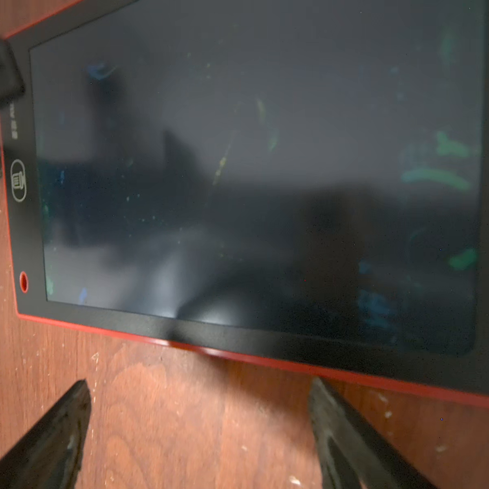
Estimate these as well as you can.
Right or left: which way to slide the gripper toward the tablet?
[a] right [b] left
a
I'm the arm. In my wrist camera, how far is the tablet above or below where I'm pointing?
[a] up 6.2 centimeters [b] down 6.2 centimeters
a
remaining end effector advance to the tablet?
[a] 1.3 centimeters [b] 2.6 centimeters
b
